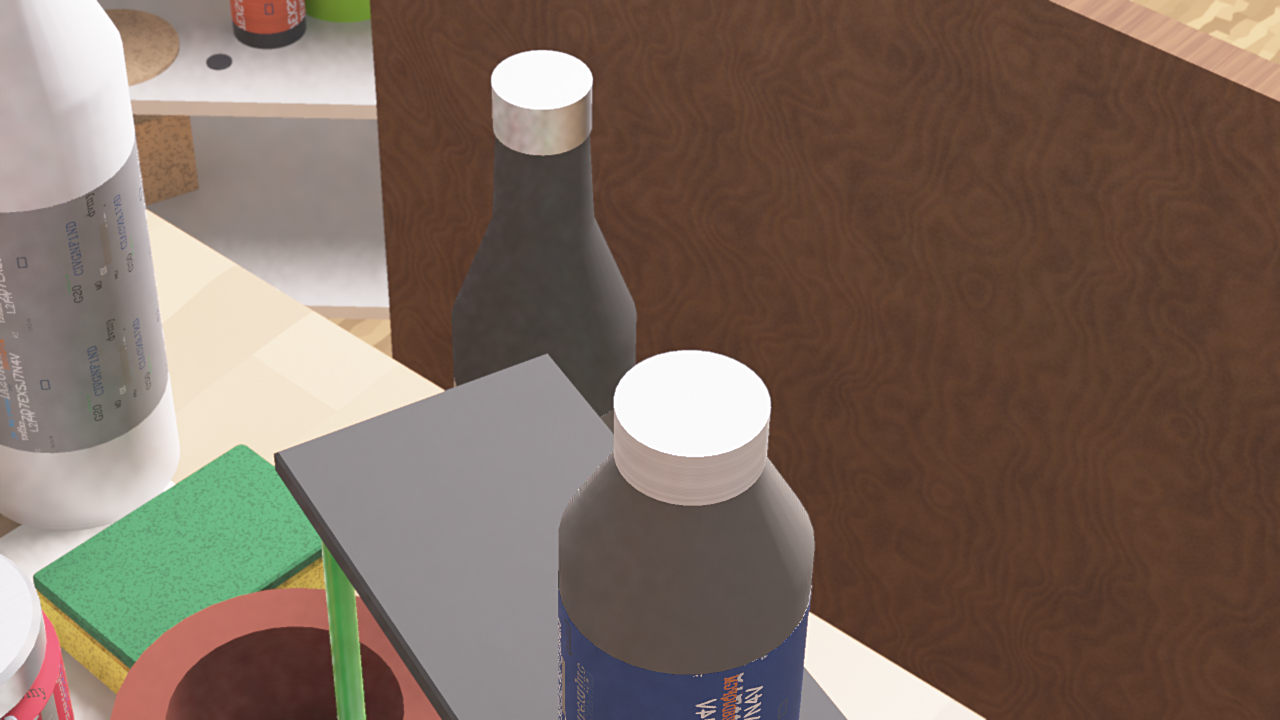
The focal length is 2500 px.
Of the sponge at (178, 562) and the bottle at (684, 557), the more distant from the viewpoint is the sponge.
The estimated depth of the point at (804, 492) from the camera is 1179 mm.
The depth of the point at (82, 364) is 876 mm.
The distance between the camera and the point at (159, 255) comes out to 1048 mm.
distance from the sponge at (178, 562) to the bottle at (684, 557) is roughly 429 mm
